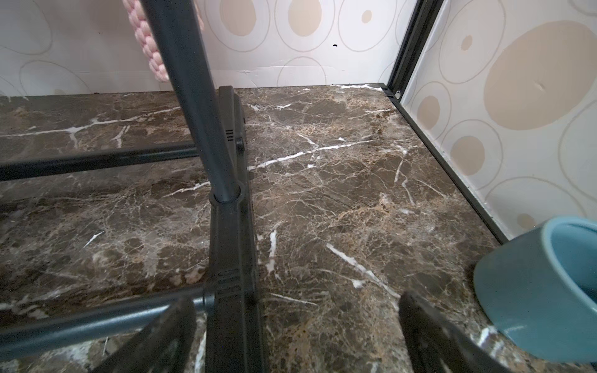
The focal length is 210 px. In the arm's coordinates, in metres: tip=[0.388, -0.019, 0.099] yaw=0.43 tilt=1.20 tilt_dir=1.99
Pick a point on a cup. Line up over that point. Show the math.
Cup: at (543, 290)
Spot straight below the gripper: (294, 337)
Error right in the picture ≈ 0.159 m
Error up in the picture ≈ 0.018 m
Picture right, in the arm's axes = (cos(yaw), sin(yaw)) = (cos(0.43), sin(0.43)) = (0.909, 0.417)
Picture up, in the arm's axes = (-sin(yaw), cos(yaw)) = (-0.417, 0.909)
Move = error right × picture right + error up × picture up = 0.159 × (0.909, 0.417) + 0.018 × (-0.417, 0.909) = (0.137, 0.083) m
New position = tip + move = (0.388, -0.019) + (0.137, 0.083) = (0.525, 0.064) m
Distance to move = √(0.137² + 0.083²) = 0.160 m
Lined up before moving (within 0.02 m)? 0.160 ≥ 0.02, so no
